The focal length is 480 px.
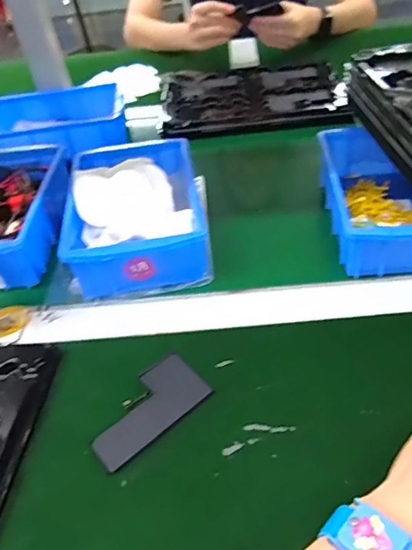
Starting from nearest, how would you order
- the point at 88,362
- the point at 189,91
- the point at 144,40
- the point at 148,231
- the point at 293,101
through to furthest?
the point at 88,362, the point at 148,231, the point at 293,101, the point at 189,91, the point at 144,40

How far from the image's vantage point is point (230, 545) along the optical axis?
315mm

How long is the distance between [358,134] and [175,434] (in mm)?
404

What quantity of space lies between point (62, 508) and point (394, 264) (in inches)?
13.49

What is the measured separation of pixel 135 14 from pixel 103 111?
369 millimetres

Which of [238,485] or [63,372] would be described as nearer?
[238,485]

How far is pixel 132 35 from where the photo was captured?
3.288ft

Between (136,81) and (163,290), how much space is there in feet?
1.889

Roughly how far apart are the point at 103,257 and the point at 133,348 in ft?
0.282

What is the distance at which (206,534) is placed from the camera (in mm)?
320

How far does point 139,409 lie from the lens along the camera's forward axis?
38.1 cm

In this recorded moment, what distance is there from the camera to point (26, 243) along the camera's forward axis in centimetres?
48.2

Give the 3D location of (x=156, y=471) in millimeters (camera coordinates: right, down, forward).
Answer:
(-35, 140, 350)

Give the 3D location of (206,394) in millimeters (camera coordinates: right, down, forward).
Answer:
(1, 96, 388)

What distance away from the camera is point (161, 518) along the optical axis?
328mm

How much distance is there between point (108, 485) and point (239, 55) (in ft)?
2.733

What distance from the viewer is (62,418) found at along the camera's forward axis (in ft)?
1.259

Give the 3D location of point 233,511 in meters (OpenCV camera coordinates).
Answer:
(0.019, 0.160, 0.328)

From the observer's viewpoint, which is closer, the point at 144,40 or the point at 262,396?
the point at 262,396

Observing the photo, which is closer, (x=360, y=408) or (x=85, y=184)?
(x=360, y=408)

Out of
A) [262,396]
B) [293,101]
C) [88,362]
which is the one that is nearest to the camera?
[262,396]

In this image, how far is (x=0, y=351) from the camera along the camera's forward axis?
418mm

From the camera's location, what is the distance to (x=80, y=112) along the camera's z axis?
756 millimetres
